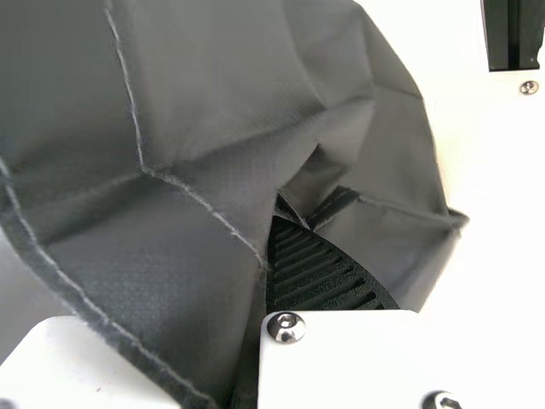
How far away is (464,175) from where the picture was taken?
322mm

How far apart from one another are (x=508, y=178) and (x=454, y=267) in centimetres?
9.4

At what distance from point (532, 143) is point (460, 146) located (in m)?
0.058

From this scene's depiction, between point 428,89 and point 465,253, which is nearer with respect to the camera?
point 465,253

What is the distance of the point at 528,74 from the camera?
1.026ft

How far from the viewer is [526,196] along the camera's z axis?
0.289 metres

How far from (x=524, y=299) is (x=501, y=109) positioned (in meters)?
0.176

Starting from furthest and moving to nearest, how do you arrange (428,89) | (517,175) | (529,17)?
(428,89) > (517,175) > (529,17)

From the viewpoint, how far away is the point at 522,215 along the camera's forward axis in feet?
0.945

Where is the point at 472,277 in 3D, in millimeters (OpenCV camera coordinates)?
(179, 66, 298)

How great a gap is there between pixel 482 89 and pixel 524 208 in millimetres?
128

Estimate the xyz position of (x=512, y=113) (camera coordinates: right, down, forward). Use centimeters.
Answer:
(22.6, -8.5, 31.2)

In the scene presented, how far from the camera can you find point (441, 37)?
12.36 inches

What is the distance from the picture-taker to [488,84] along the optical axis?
1.087ft

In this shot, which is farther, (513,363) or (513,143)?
(513,143)

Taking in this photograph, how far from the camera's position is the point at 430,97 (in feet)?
1.188

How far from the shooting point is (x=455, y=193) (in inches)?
12.74

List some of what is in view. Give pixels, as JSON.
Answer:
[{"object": "bag", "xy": [204, 128]}]
